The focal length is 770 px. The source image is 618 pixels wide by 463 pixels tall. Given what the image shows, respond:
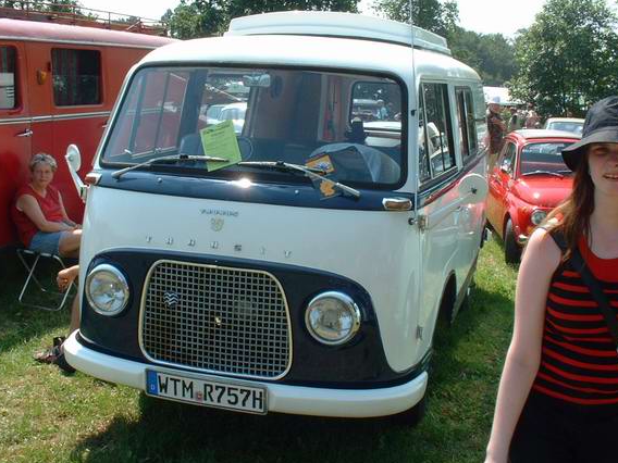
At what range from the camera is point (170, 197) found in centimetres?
399

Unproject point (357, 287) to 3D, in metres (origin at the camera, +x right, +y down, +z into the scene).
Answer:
(0.23, 0.27, 3.73)

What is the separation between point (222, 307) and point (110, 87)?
17.7ft

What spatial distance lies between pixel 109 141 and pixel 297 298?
64.3 inches

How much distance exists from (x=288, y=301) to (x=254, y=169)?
79 cm

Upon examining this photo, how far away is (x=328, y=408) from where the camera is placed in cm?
375

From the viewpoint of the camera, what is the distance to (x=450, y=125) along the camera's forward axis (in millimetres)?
5377

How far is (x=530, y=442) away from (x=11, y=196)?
5.70 meters

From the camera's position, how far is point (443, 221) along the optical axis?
4.76 m

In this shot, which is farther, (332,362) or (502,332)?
(502,332)

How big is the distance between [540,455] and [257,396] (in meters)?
1.66

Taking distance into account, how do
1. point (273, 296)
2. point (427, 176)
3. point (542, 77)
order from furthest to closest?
point (542, 77) → point (427, 176) → point (273, 296)

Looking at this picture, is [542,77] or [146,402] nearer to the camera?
[146,402]

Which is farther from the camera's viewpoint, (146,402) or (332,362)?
(146,402)

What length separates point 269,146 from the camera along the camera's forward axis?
169 inches

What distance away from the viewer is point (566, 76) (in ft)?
92.2

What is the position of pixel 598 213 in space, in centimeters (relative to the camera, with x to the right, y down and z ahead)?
(91, -6, 242)

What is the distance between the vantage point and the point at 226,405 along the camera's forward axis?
12.5ft

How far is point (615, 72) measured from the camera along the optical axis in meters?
27.4

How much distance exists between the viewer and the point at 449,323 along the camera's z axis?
5872 mm

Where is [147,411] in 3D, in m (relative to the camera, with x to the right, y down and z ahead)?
(-0.99, 1.11, 4.74)

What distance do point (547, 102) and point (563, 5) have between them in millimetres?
3479

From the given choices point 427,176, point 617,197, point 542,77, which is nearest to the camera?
point 617,197
